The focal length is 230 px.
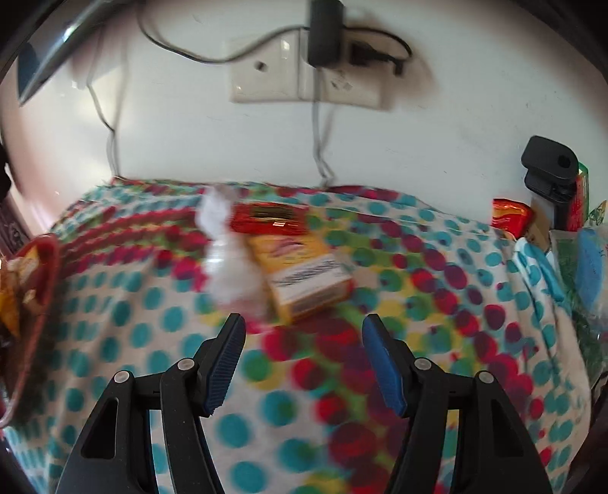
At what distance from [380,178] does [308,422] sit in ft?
0.870

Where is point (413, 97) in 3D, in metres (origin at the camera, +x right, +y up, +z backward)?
(0.115, 0.169, -0.184)

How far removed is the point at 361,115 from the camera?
215 millimetres

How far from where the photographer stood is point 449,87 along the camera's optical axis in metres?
0.162

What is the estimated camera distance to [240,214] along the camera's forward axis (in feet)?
0.591

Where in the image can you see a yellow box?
(304, 274)

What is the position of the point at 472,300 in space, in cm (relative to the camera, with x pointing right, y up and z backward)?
(15.9, -4.0, -17.7)

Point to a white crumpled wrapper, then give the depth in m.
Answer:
(227,258), 0.166 m

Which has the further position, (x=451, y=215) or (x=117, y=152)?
(x=117, y=152)

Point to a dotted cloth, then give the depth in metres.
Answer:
(265, 418), 0.121 metres

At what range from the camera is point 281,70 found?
0.184 m

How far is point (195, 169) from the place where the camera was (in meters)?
0.302

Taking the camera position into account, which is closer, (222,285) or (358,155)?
(222,285)

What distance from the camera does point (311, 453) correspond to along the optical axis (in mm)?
105

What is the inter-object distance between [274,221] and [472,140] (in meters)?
0.246

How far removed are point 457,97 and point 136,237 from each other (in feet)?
1.317

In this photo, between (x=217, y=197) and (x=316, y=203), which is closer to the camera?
(x=217, y=197)

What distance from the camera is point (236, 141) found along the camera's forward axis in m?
0.263

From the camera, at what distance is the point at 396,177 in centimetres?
26.0

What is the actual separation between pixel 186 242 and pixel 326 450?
8.88 inches

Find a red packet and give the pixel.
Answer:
(269, 220)
